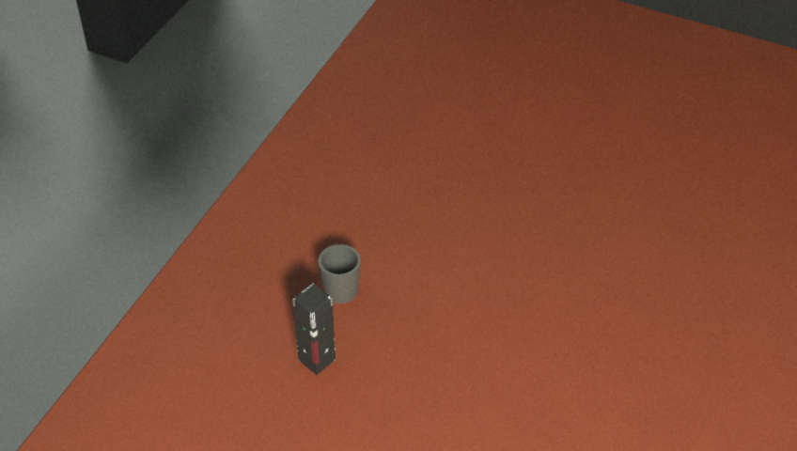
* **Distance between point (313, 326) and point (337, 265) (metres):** 0.118 m
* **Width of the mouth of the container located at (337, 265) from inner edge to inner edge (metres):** 0.031 m
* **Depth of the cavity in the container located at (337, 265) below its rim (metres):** 0.035 m
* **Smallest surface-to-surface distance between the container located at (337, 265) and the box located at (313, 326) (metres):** 0.046 m
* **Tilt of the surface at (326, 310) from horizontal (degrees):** 90°
